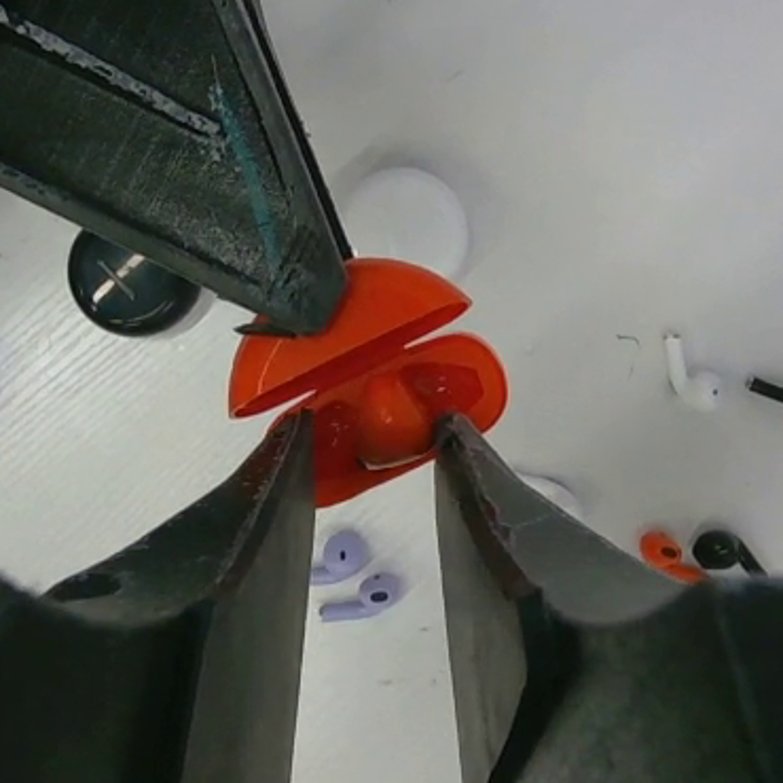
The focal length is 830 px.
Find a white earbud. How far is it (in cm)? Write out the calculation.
Position in the image: (697, 386)
Opposite edges: (667, 353), (716, 405)
Apparent size = √((716 - 667)² + (405 - 353)²) = 71 px
True size ≈ 2.6 cm
Distance = focal length · true size / apparent size = 830 · 2.6 / 71 = 30.4 cm
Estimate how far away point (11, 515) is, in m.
0.314
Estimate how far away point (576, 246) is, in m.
0.319
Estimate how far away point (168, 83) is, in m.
0.135
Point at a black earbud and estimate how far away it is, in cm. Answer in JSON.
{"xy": [716, 549], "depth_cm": 31.1}
